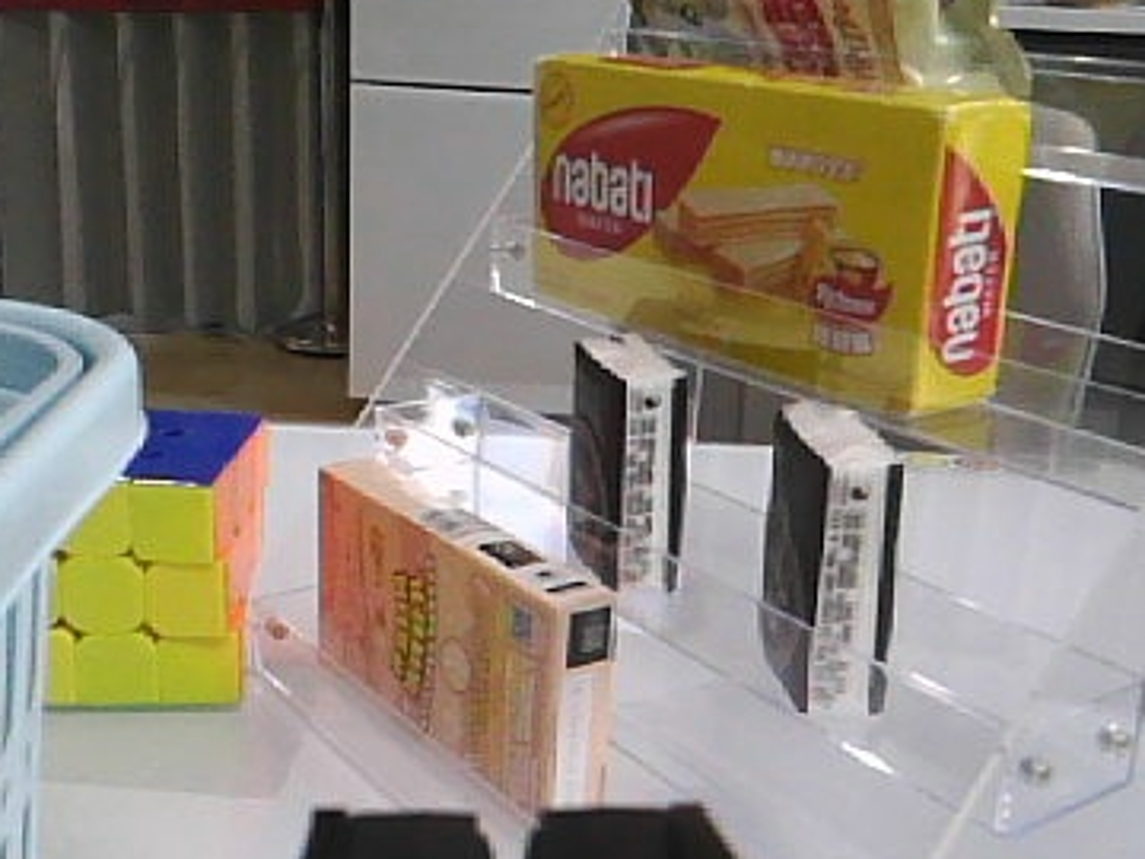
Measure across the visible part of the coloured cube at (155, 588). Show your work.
True size ≈ 11.5 cm
Edge pixels: (146, 705), (170, 410)
Size in the image = √((170 - 146)² + (705 - 410)²) = 296 px
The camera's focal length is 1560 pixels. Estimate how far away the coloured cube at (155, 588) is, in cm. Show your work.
Depth = focal length · true size / size in the image = 1560 · 11.5 / 296 = 60.6 cm
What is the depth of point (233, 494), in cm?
58.0
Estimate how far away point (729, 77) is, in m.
0.509
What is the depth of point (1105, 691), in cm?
39.5
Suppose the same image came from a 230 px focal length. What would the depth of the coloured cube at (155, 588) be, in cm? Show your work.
Depth = focal length · true size / size in the image = 230 · 11.5 / 296 = 8.9 cm
